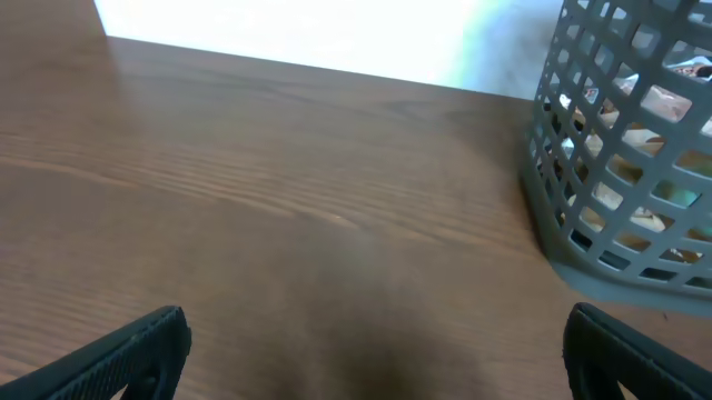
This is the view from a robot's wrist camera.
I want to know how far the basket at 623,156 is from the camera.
21.8 centimeters
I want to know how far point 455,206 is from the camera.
36.6 centimeters
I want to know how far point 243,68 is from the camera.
57.2 centimeters
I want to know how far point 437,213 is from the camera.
35.5 centimeters
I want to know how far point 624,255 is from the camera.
24.5 centimeters
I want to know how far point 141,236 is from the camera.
30.2 centimeters
